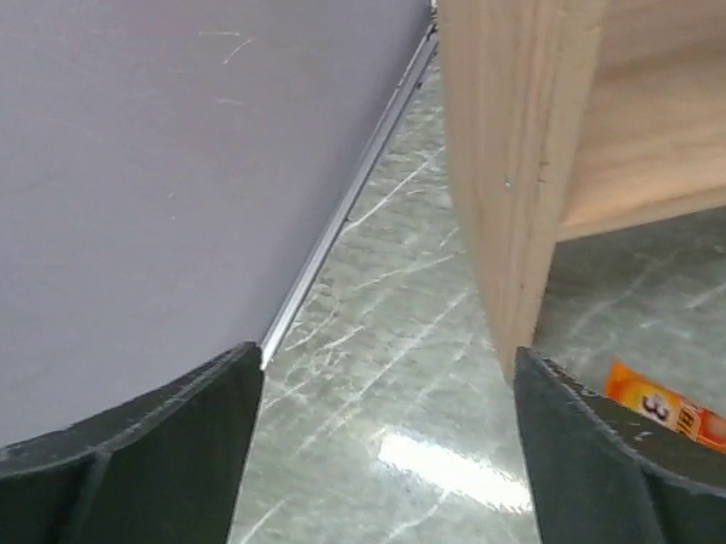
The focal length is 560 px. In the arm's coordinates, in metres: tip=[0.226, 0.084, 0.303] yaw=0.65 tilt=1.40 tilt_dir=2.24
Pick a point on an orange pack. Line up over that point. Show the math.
Orange pack: pixel (645, 395)
Spot straight below the gripper: (437, 516)
Offset right in the picture ≈ 0.152 m
Offset up in the picture ≈ 0.077 m
Picture right, in the arm's axes = (cos(yaw), sin(yaw)) = (cos(0.65), sin(0.65)) = (0.796, 0.605)
Picture up, in the arm's axes = (-sin(yaw), cos(yaw)) = (-0.605, 0.796)
Move = offset right × picture right + offset up × picture up = 0.152 × (0.796, 0.605) + 0.077 × (-0.605, 0.796) = (0.074, 0.153) m
Target = tip + move = (0.226, 0.084) + (0.074, 0.153) = (0.300, 0.237) m
Distance to move = √(0.074² + 0.153²) = 0.170 m
Lined up already (within 0.02 m)? 0.170 ≥ 0.02, so no
